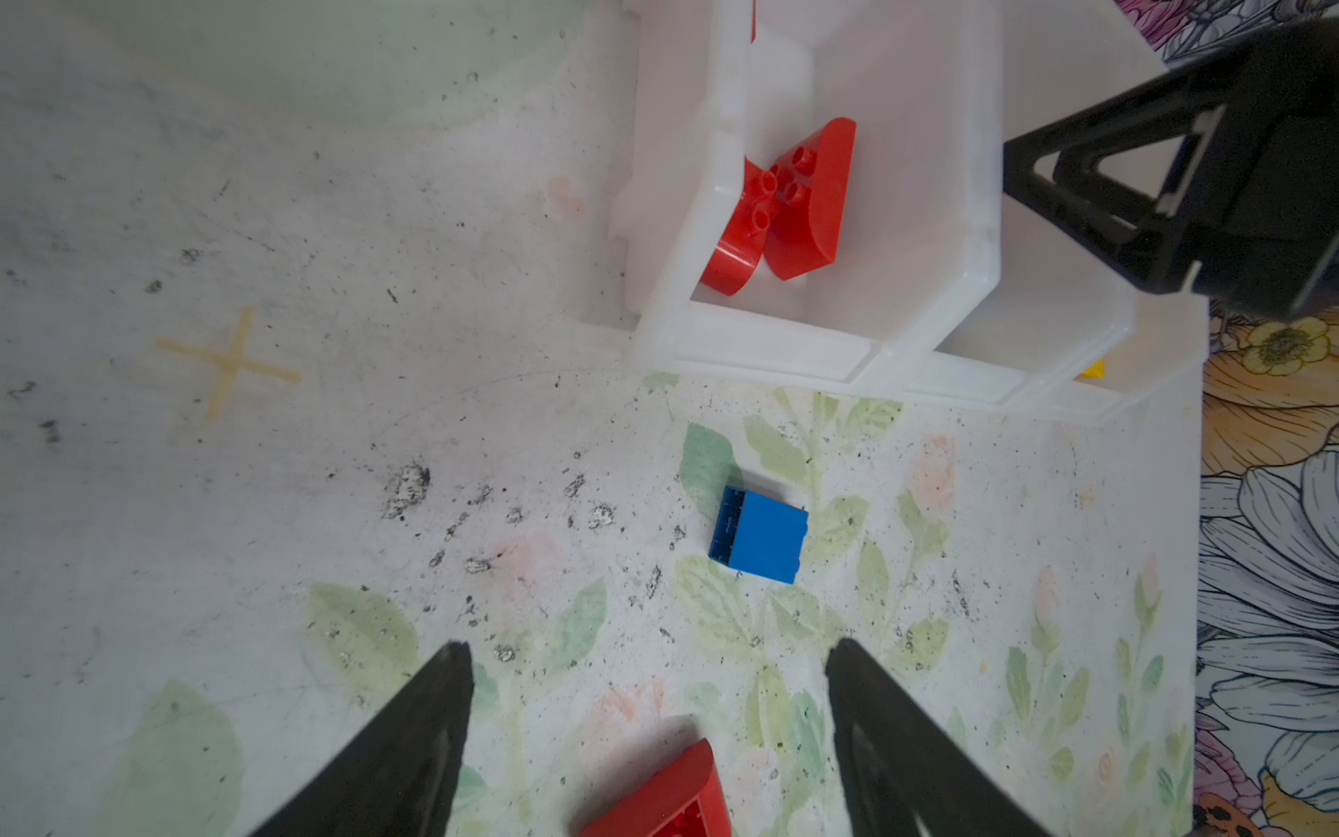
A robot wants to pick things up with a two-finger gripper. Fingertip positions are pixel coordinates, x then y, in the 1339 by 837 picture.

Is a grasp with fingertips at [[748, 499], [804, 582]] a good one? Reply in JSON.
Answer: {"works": false, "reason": "finger_hits_object"}

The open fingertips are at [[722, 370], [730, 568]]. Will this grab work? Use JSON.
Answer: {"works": false, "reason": "blocked"}

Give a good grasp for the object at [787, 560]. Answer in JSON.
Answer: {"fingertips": [[739, 604], [768, 465]]}

